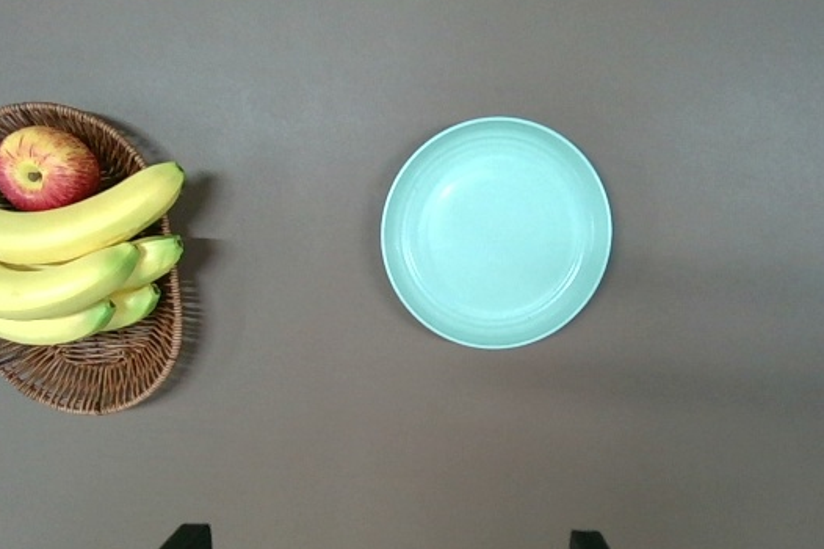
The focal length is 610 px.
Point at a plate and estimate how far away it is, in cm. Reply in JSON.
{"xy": [498, 232], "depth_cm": 54.8}
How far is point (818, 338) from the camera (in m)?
0.566
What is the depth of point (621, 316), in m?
0.568
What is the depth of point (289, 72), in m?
0.526
